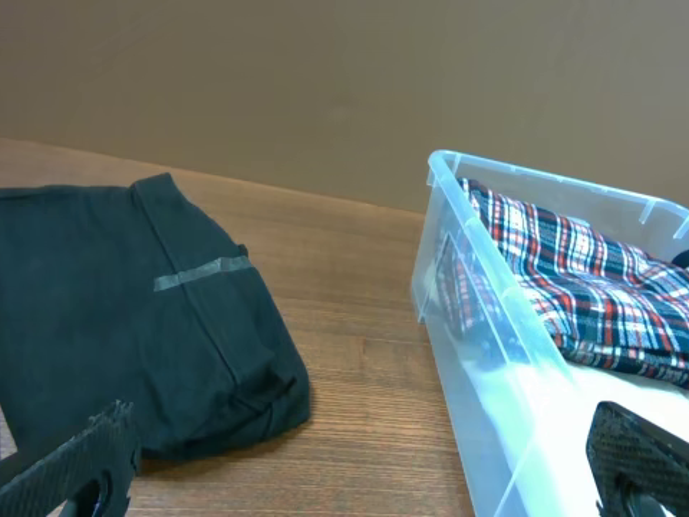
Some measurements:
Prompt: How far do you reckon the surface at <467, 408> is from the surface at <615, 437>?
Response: The distance is about 22.4 cm.

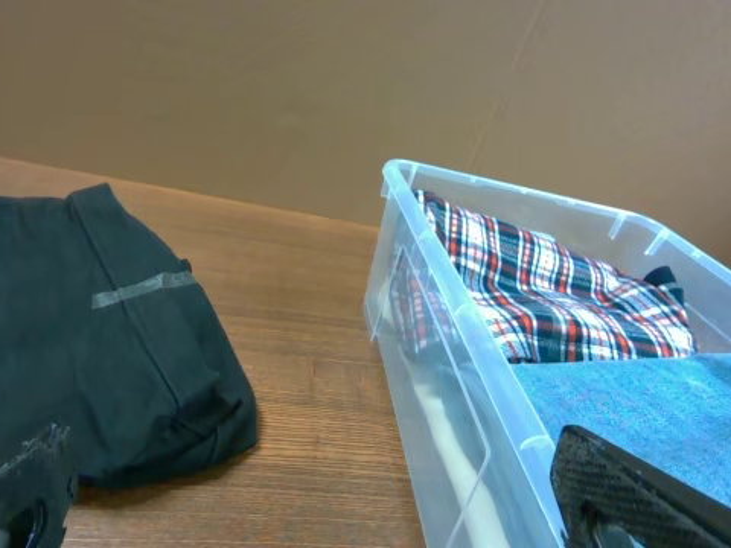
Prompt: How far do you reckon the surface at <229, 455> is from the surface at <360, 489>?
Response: The distance is about 8.1 cm.

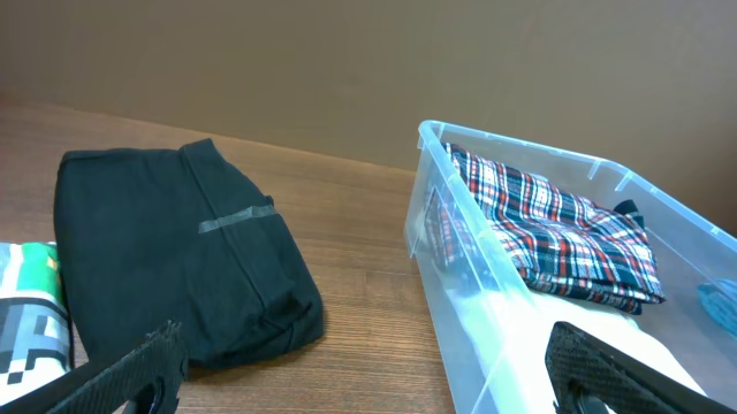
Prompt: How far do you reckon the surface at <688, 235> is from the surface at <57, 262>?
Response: The distance is about 55.2 cm.

